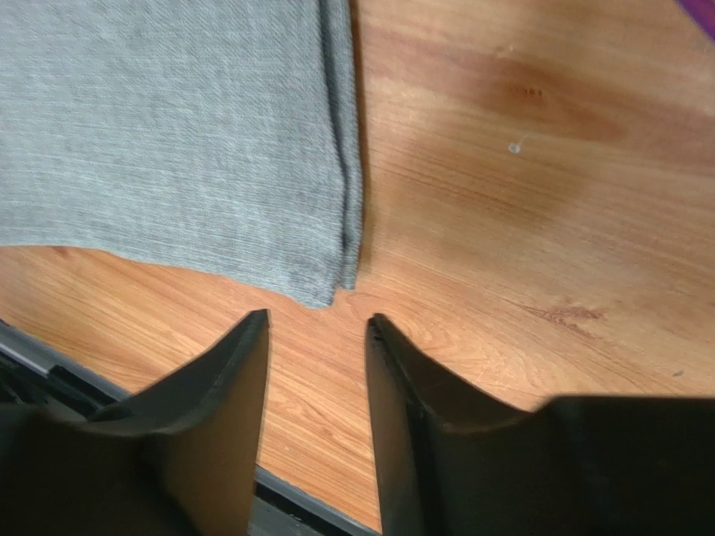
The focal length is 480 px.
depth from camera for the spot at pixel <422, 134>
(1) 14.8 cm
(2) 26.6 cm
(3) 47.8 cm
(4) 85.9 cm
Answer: 1
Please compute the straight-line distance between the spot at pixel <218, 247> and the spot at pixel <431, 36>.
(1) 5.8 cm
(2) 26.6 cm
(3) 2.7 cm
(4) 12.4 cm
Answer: 4
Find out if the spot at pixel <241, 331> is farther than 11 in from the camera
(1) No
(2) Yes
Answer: 1
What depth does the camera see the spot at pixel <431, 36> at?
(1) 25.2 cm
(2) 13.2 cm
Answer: 2
